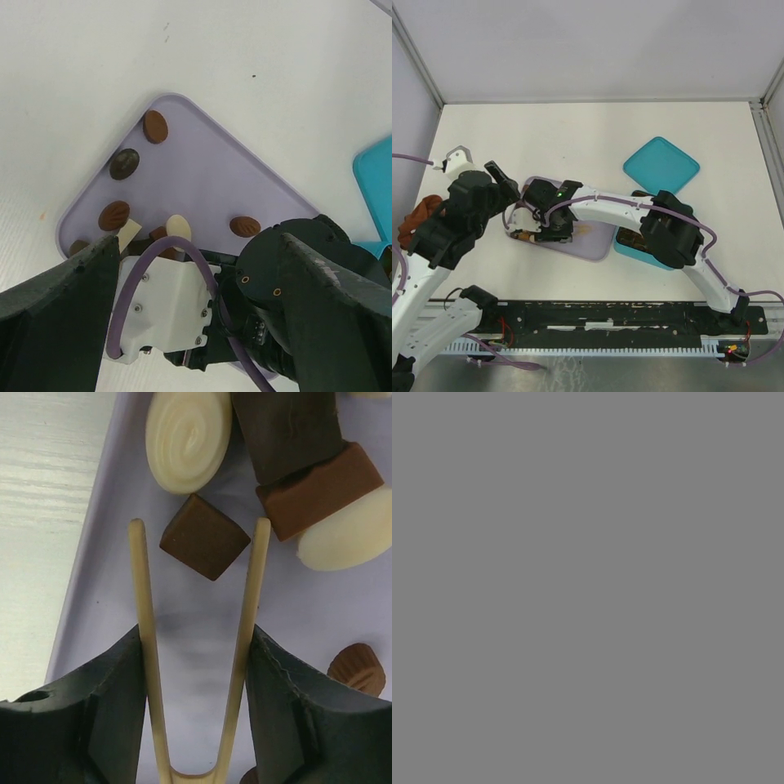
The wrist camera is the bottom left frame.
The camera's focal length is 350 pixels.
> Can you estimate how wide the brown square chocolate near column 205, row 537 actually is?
0.025 metres.
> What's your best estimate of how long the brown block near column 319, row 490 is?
0.034 metres.
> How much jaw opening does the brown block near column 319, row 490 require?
0.016 metres.
